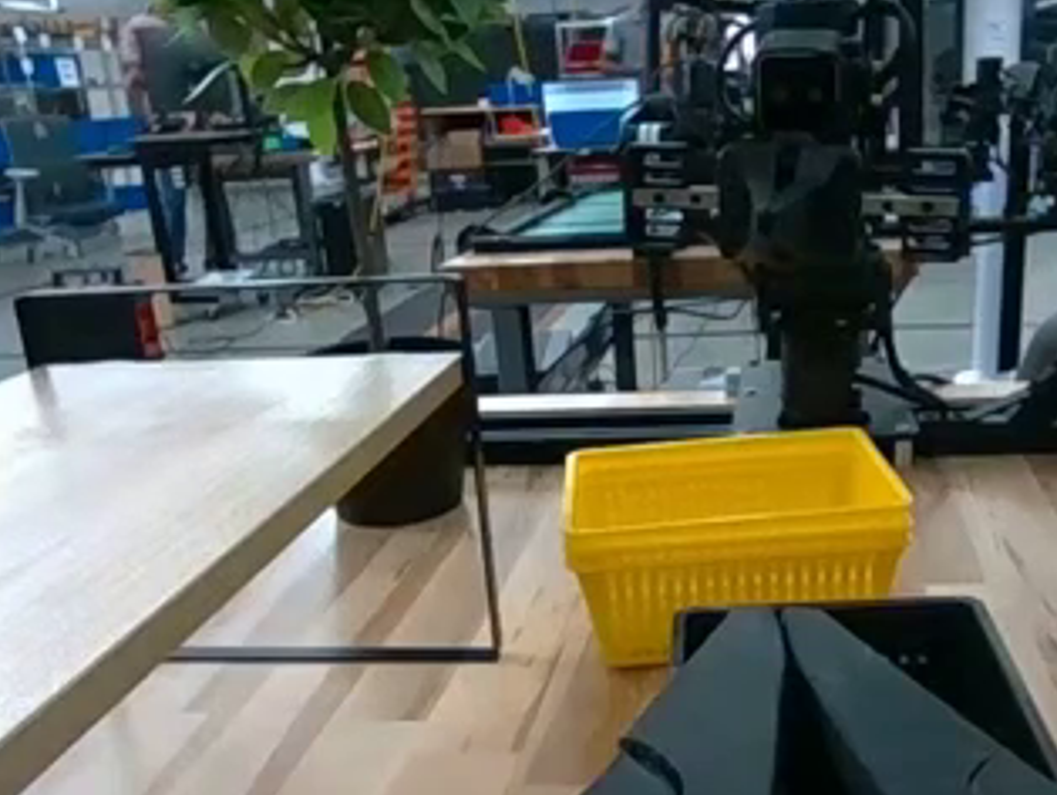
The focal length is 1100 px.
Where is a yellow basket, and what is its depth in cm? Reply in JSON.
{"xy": [722, 493], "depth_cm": 57.2}
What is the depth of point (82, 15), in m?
4.333
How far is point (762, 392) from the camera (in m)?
0.829
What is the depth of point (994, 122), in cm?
57.3
